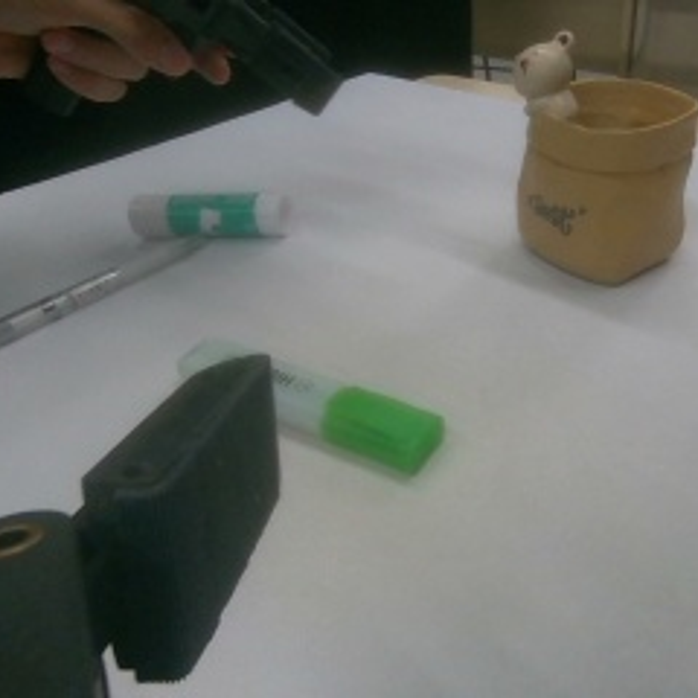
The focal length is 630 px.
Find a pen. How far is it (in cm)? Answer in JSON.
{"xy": [59, 306], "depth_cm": 32.4}
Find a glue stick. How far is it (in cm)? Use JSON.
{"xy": [210, 216], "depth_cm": 37.0}
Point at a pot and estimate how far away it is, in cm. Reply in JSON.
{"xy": [609, 175], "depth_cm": 27.4}
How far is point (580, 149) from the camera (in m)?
0.274
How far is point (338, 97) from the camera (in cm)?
58.9
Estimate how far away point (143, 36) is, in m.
0.300
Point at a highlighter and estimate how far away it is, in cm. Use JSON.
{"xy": [335, 417], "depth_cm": 23.2}
